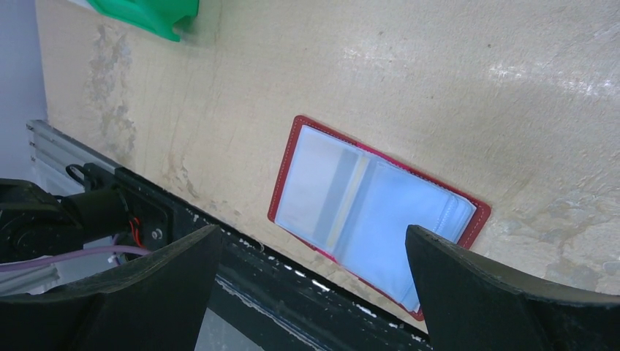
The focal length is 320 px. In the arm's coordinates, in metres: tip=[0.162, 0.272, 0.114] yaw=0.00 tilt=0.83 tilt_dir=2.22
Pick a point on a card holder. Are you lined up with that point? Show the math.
Card holder: pixel (358, 208)
Spot straight below the gripper: (386, 195)
Gap right in the image ≈ -0.021 m
Gap up in the image ≈ -0.013 m
Image right, in the arm's axes = (cos(yaw), sin(yaw)) = (cos(0.00), sin(0.00)) = (1.000, 0.000)
Image up, in the arm's axes = (-sin(yaw), cos(yaw)) = (0.000, 1.000)
Move = gap right × image right + gap up × image up = -0.021 × (1.000, 0.000) + (-0.013) × (0.000, 1.000) = (-0.021, -0.013) m
Goal = tip + move = (0.162, 0.272) + (-0.021, -0.013) = (0.141, 0.259) m
Distance to move = √((-0.021)² + (-0.013)²) = 0.025 m
Lined up (within 0.02 m)? 0.025 ≥ 0.02, so no
